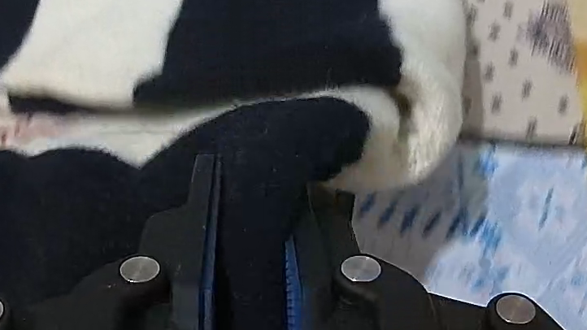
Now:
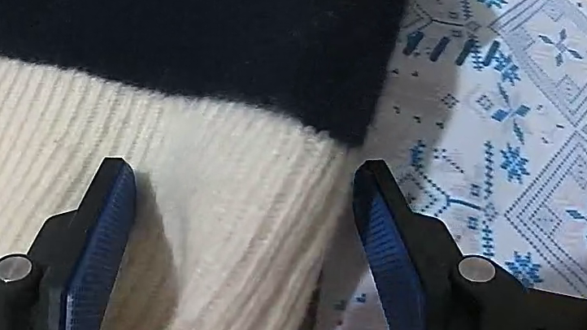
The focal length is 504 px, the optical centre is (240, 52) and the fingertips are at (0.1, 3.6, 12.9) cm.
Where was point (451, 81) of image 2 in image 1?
[439, 254]
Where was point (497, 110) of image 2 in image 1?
[478, 278]
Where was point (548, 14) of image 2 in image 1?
[538, 176]
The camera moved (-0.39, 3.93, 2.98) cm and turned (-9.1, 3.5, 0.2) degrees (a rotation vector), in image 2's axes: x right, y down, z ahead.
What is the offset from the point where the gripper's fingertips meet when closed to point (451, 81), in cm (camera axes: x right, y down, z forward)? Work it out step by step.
Same point in image 1: (439, 254)
Lens distortion: too large to triangulate
Depth by eye ≈ 15.7 cm
Right of the camera ≈ 7.0 cm
Down from the camera ≈ 1.0 cm
From the fingertips = (right, down, depth) − fingertips = (7.0, 1.0, 15.7) − (0.1, 3.6, 12.9) = (6.9, -2.6, 2.8) cm
Would the fingertips close on that exact spot? no
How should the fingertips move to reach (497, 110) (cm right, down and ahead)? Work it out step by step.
Same point in image 1: (478, 278)
Lens distortion: too large to triangulate
Depth by eye ≈ 15.1 cm
Right of the camera ≈ 8.5 cm
Down from the camera ≈ 1.9 cm
From the fingertips = (right, down, depth) − fingertips = (8.5, 1.9, 15.1) − (0.1, 3.6, 12.9) = (8.4, -1.7, 2.2) cm
Would the fingertips close on that exact spot? no
